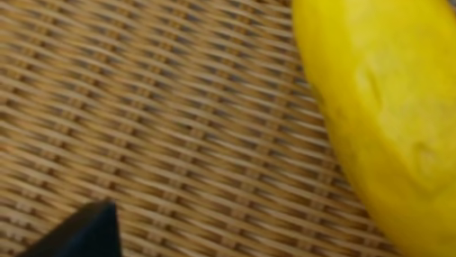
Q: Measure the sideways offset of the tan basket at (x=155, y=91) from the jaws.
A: 5.2 cm to the left
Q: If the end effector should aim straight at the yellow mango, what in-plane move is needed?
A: 3.7 cm to the right, 0.1 cm up
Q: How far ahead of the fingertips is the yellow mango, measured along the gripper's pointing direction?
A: 4.0 cm
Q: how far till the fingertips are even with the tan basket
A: 9.9 cm
